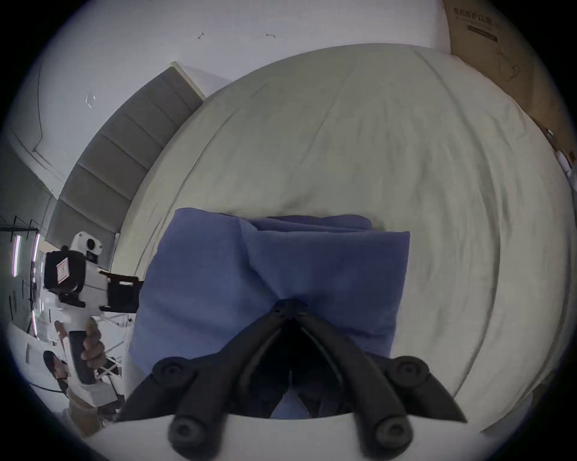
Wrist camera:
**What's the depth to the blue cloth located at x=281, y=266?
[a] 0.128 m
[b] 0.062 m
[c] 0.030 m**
[a]

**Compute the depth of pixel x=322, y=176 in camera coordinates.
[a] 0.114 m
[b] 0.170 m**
[b]

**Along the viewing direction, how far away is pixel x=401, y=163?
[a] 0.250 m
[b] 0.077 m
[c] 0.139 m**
[c]

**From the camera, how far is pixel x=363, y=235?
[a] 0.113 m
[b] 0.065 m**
[a]

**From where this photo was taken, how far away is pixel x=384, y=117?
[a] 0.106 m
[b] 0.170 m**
[b]

